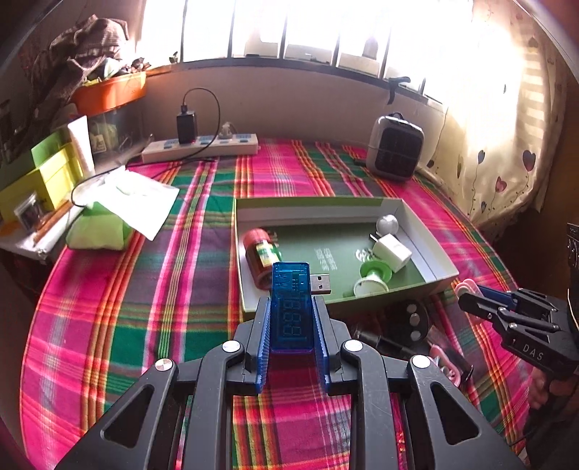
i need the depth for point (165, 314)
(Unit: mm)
174
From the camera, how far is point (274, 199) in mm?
261
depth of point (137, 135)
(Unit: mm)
482
